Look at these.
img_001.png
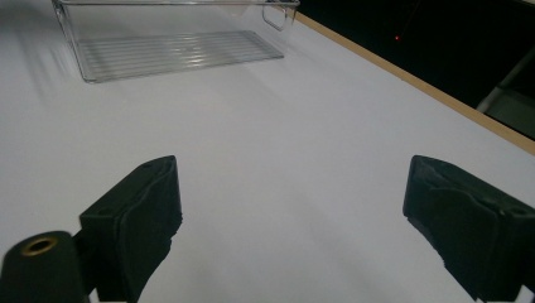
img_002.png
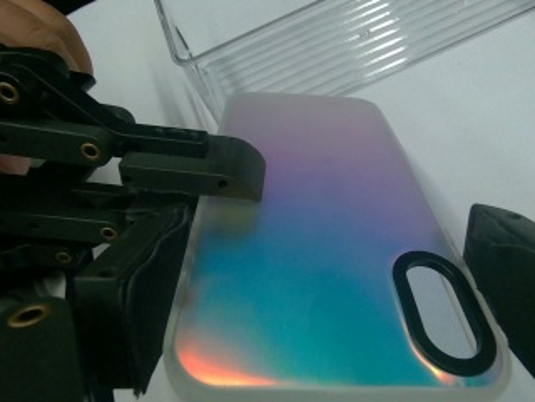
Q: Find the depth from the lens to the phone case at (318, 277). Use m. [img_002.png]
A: 0.084 m
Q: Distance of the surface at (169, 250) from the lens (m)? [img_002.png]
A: 0.079 m
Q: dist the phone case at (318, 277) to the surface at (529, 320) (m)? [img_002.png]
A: 0.044 m
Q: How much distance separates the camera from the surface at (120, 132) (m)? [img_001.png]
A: 0.224 m
